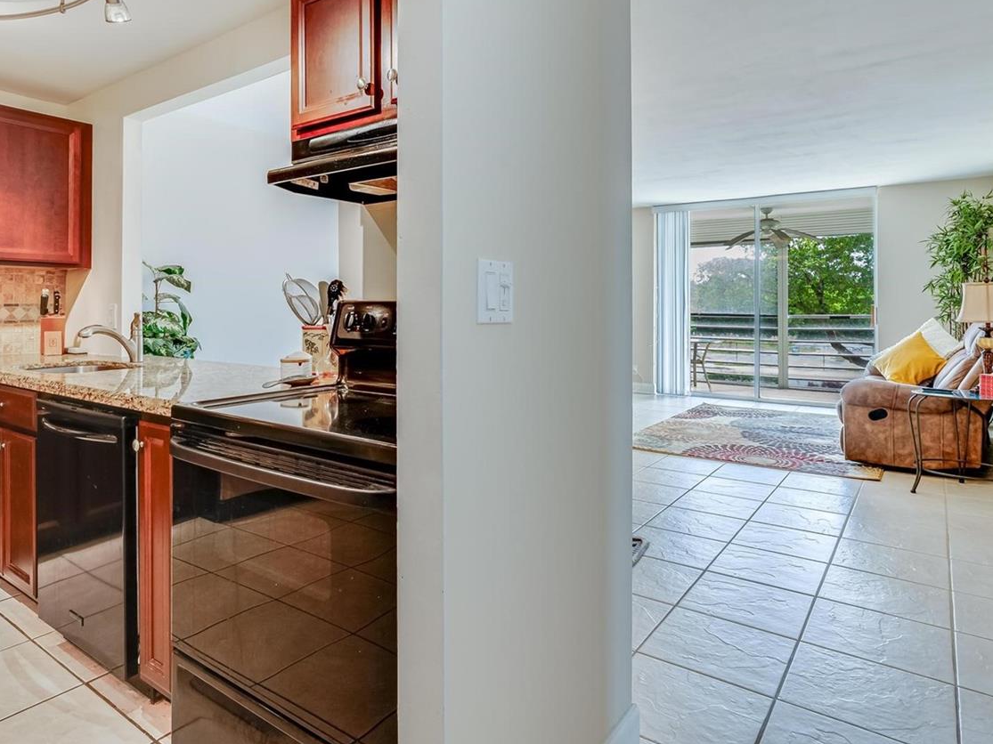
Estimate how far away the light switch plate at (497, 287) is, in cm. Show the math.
Endpoints: (495, 260), (495, 324)
Physical span ≈ 11.9 cm
Span in the image = 324 − 260 = 64 px
Focal length ≈ 650 px
Distance from the camera = focal length × physical span / span in the image = 650 × 11.9 / 64 = 120.9 cm
